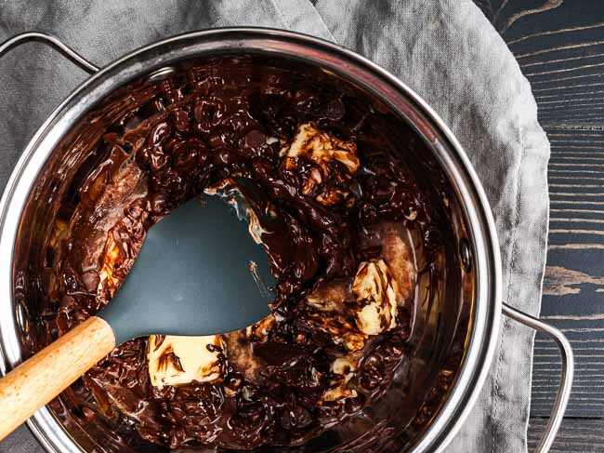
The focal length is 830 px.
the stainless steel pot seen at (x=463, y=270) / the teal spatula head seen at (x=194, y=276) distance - 0.12 m
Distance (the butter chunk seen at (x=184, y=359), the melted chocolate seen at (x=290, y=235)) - 0.08 m
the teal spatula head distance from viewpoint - 0.38 m
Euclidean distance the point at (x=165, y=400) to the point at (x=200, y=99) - 0.14 m
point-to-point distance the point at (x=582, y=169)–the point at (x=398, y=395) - 0.17 m
